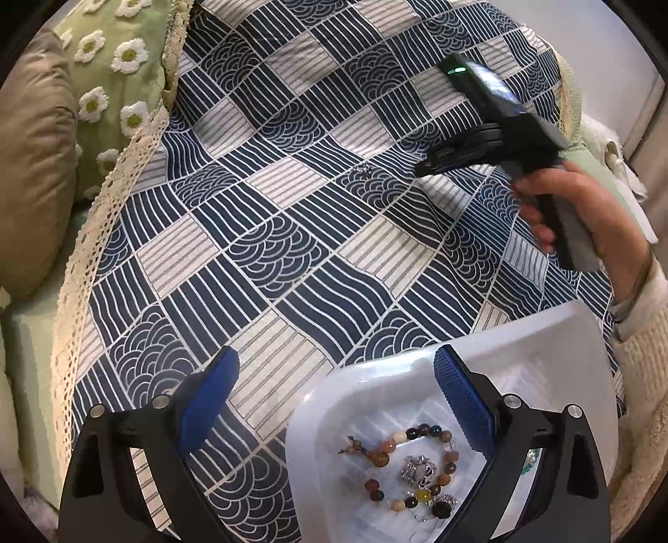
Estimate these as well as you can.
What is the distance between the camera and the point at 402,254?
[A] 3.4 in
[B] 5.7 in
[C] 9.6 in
C
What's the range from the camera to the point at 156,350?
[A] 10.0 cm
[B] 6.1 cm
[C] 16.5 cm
C
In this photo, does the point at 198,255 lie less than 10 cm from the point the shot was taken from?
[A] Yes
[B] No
B
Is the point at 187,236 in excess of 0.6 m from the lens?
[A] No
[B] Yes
A
